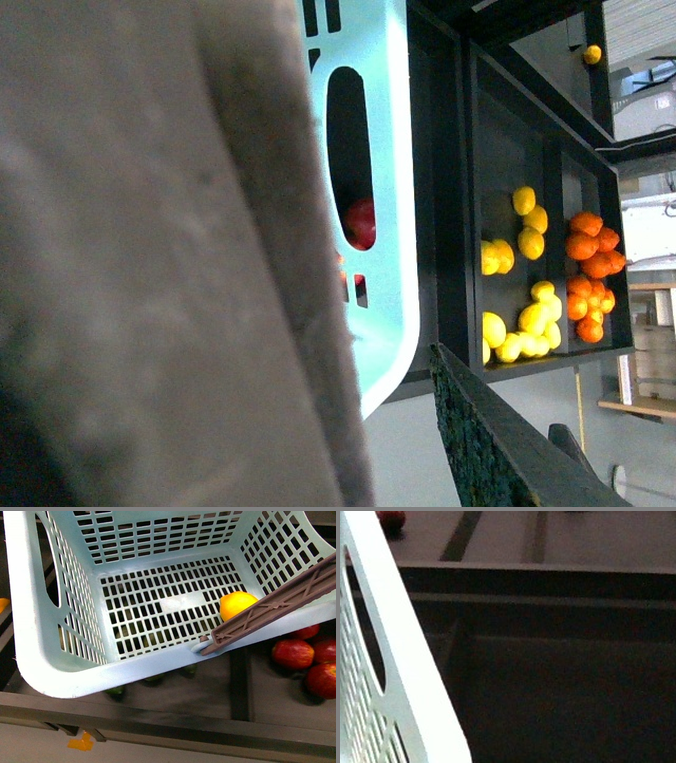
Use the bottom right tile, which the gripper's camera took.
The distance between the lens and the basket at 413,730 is 20.8 centimetres.
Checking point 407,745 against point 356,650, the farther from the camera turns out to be point 356,650.
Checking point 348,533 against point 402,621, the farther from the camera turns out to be point 348,533.
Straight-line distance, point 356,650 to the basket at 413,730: 10.3 centimetres.
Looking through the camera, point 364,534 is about 27.4 centimetres away.
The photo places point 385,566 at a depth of 26.4 centimetres.
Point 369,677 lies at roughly 27.2 centimetres from the camera.
